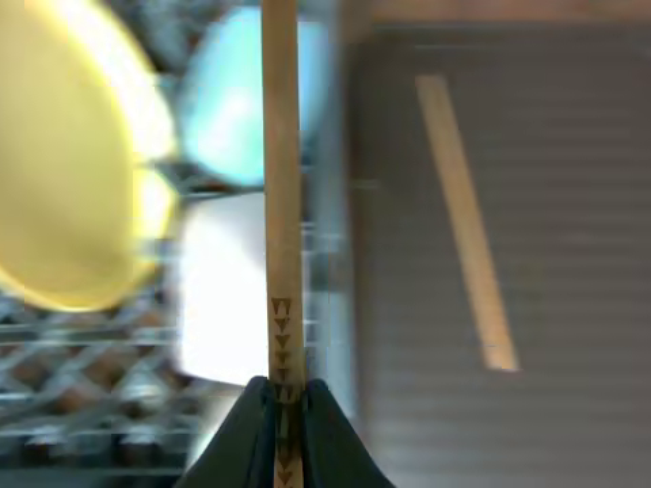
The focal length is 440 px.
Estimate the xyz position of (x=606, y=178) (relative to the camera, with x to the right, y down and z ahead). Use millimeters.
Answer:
(224, -53, 370)

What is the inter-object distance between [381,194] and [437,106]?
0.09 m

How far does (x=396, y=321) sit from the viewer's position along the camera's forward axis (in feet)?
1.11

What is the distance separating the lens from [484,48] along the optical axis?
0.39 m

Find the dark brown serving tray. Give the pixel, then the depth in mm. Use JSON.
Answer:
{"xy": [609, 271], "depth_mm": 355}

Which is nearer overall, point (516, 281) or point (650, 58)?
point (516, 281)

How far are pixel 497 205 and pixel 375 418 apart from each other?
19.0 centimetres

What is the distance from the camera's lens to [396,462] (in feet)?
1.05

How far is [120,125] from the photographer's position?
300 millimetres

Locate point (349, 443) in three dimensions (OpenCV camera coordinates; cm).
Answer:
(0.3, 2.9, 6.5)

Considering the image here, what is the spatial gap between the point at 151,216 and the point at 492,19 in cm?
33.1

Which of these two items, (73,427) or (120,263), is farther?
(73,427)

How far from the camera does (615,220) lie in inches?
14.31

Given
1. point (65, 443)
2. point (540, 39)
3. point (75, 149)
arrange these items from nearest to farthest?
1. point (75, 149)
2. point (65, 443)
3. point (540, 39)

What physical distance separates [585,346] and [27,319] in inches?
16.57

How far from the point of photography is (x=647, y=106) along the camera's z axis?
384 mm

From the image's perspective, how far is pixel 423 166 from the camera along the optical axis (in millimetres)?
363

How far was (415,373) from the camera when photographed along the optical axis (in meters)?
0.33
